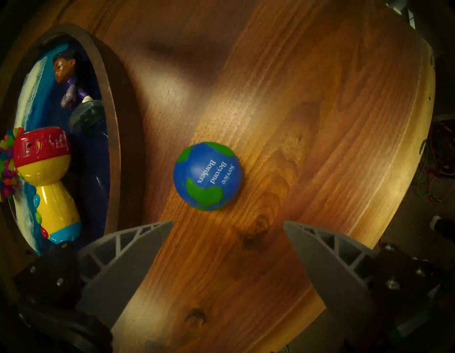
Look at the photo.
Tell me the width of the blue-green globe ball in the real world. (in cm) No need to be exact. Approx. 6 cm
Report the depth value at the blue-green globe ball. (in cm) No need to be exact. Approx. 14 cm
